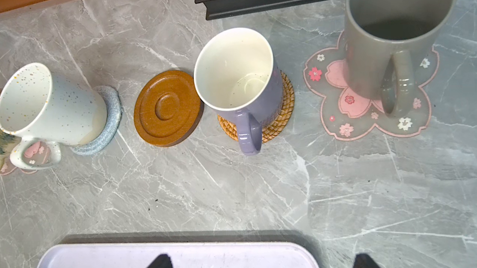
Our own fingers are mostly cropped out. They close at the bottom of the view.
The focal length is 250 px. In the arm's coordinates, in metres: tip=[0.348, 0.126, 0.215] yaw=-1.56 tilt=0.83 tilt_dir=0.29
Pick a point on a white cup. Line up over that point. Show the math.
White cup: pixel (53, 111)
Spot straight below the gripper: (311, 230)
Gap right in the image ~ -0.297 m
Gap up in the image ~ 0.129 m
Image right, in the arm's axes = (cos(yaw), sin(yaw)) = (cos(-1.56), sin(-1.56)) = (0.011, -1.000)
Image up, in the arm's axes = (-sin(yaw), cos(yaw)) = (1.000, 0.011)
Move = gap right * image right + gap up * image up = -0.297 * (0.011, -1.000) + 0.129 * (1.000, 0.011) = (0.126, 0.298) m
Goal = tip + move = (0.348, 0.126) + (0.126, 0.298) = (0.474, 0.424) m
Length of the move = sqrt(0.126**2 + 0.298**2) = 0.324 m
Lined up before the move (within 0.02 m)? 0.324 >= 0.02, so no
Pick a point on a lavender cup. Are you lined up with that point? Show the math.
Lavender cup: pixel (239, 81)
Spot straight below the gripper: (311, 230)
Gap right in the image ~ -0.082 m
Gap up in the image ~ 0.173 m
Image right, in the arm's axes = (cos(yaw), sin(yaw)) = (cos(-1.56), sin(-1.56)) = (0.011, -1.000)
Image up, in the arm's axes = (-sin(yaw), cos(yaw)) = (1.000, 0.011)
Move = gap right * image right + gap up * image up = -0.082 * (0.011, -1.000) + 0.173 * (1.000, 0.011) = (0.172, 0.084) m
Goal = tip + move = (0.348, 0.126) + (0.172, 0.084) = (0.520, 0.210) m
Length of the move = sqrt(0.172**2 + 0.084**2) = 0.191 m
Lined up (within 0.02 m)? 0.191 >= 0.02, so no
